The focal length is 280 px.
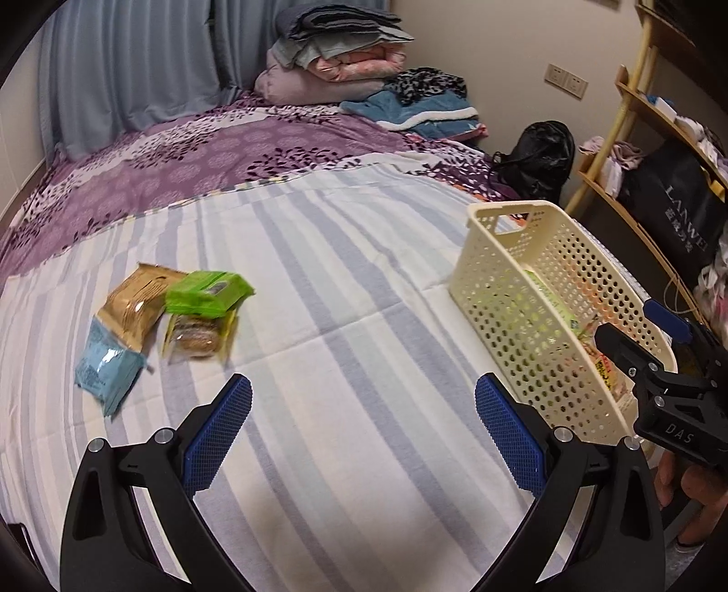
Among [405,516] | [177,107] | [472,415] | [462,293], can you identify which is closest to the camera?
[405,516]

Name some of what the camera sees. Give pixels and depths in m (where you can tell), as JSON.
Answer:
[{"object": "bed", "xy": [346, 283], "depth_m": 0.305}, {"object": "clear-wrapped round biscuit pack", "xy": [198, 337]}, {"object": "pale blue packet", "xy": [107, 371]}, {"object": "green packet", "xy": [207, 292], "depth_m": 0.217}, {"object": "tan packet", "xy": [137, 301], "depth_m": 0.209}]

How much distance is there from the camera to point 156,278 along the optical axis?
0.244m

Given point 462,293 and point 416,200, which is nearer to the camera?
point 462,293

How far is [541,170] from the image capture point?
2.198ft

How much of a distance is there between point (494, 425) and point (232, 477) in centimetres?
19.1

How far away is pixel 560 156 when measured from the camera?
61.8cm

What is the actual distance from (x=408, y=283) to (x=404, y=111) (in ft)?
3.310

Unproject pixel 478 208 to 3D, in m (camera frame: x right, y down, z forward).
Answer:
(0.114, -0.088, 0.246)

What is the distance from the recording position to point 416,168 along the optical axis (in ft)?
2.443

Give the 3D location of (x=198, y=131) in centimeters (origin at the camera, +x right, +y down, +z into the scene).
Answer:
(-61.0, -62.9, 78.4)

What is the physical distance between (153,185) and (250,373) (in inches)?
25.78

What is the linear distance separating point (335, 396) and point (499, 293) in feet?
0.557

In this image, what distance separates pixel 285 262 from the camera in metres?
0.318

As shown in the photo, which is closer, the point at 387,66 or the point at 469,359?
the point at 469,359

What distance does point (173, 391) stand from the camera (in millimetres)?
200

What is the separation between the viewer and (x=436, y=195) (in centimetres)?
49.5

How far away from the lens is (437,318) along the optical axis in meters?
0.285
